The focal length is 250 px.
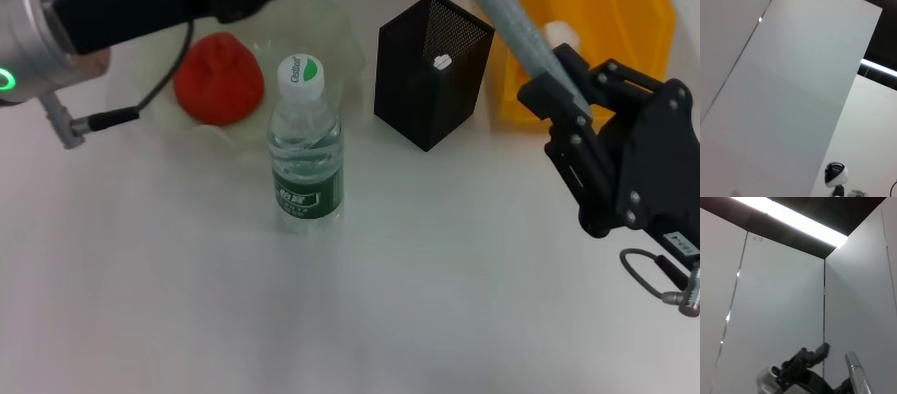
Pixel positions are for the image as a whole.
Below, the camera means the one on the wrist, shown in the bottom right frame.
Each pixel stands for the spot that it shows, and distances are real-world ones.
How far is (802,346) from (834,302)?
24.0 centimetres

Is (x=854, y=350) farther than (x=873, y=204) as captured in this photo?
No

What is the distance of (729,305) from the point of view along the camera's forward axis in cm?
97.4

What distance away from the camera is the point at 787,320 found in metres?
1.048

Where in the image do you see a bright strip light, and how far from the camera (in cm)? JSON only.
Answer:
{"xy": [801, 226], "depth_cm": 286.7}

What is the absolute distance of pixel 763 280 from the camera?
3.672ft

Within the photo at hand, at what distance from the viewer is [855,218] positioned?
9.822 ft

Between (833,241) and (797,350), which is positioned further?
(833,241)

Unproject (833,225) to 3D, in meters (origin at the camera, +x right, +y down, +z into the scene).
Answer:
(0.435, -0.878, 3.110)

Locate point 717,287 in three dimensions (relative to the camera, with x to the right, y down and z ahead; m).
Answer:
(-0.316, -0.031, 0.993)

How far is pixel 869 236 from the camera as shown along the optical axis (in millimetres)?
990

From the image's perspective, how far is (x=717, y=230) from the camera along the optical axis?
1.147m

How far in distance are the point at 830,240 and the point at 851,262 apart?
196.4cm

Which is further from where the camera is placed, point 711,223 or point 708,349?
point 711,223

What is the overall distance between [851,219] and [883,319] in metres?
2.485

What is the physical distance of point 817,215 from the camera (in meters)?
3.007

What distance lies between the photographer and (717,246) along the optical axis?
1.101 m

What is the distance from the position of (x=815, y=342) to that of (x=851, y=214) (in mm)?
2312
